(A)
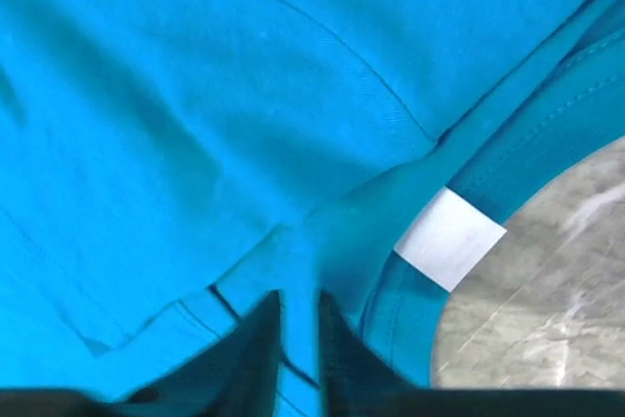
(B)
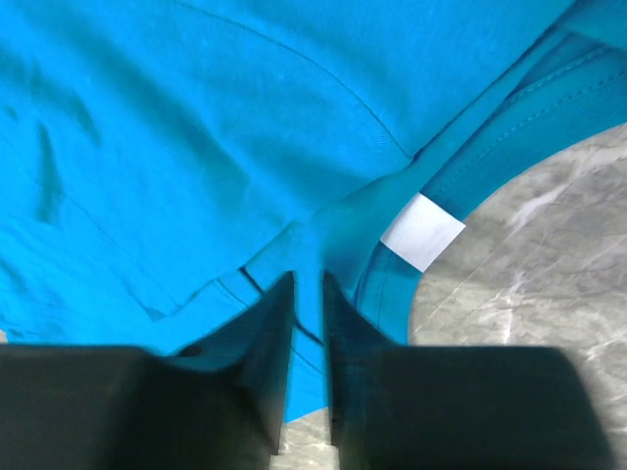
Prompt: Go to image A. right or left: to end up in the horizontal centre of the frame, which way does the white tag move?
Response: left

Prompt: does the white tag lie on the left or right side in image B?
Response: right

